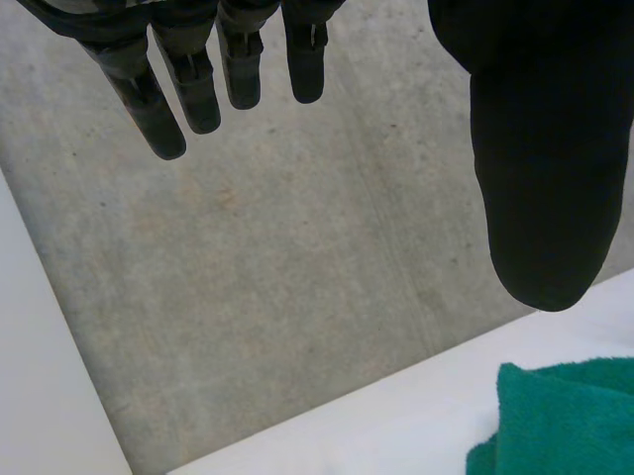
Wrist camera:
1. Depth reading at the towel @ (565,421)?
~11.8 inches
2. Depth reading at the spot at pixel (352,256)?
~27.7 inches
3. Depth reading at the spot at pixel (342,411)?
~25.8 inches
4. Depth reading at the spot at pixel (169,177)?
~26.1 inches
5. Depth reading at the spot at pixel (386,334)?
~28.2 inches
